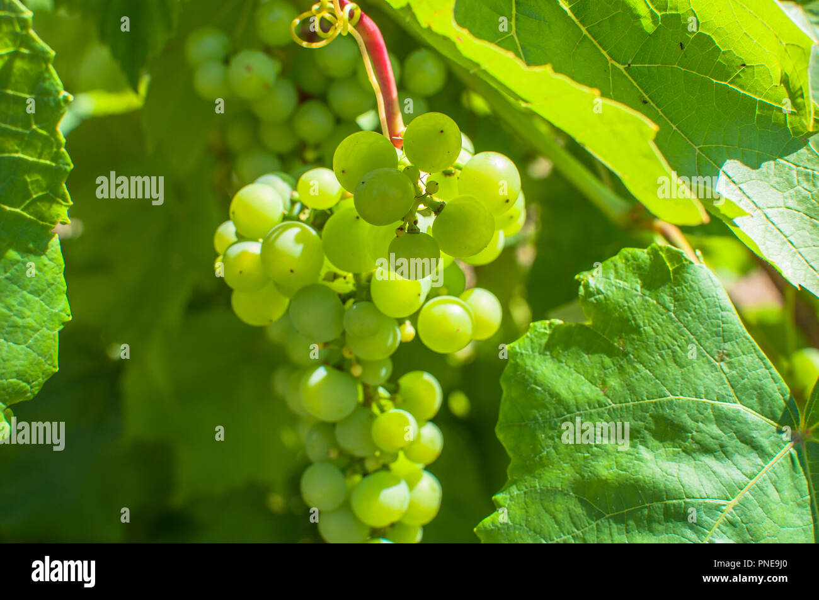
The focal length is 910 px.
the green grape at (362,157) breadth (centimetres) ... 1.5
